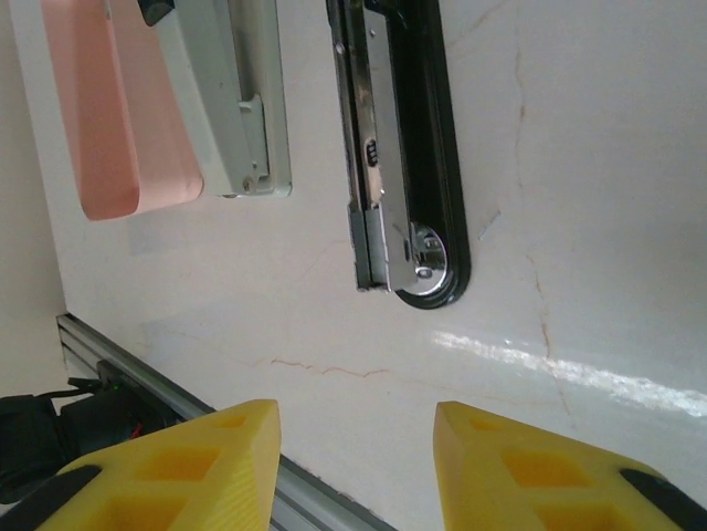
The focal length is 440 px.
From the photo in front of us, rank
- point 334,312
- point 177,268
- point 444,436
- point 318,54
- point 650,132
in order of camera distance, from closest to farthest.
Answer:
point 444,436
point 650,132
point 318,54
point 334,312
point 177,268

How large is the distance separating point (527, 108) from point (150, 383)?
42.7 cm

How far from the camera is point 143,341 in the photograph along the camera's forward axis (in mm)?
428

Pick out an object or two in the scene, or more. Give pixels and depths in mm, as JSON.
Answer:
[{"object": "salmon-pink tray", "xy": [111, 111], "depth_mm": 346}, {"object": "aluminium rail", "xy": [166, 387], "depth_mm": 413}]

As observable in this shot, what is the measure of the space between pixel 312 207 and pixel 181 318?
192 mm

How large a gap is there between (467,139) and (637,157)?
0.05 metres

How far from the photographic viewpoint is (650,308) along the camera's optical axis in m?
0.12

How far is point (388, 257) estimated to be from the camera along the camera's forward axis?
14.5 centimetres

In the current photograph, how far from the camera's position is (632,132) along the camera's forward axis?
119mm

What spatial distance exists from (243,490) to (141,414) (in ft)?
1.45

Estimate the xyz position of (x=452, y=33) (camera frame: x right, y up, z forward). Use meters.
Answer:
(0.035, 0.080, 0.150)

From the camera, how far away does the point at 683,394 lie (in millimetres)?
122

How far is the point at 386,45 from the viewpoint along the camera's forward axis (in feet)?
0.48

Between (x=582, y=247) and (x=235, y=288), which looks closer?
(x=582, y=247)

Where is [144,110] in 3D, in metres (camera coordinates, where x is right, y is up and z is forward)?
(-0.119, 0.089, 0.248)

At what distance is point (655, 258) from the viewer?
121 millimetres

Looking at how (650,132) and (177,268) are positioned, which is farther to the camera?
(177,268)

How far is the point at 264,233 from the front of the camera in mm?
249
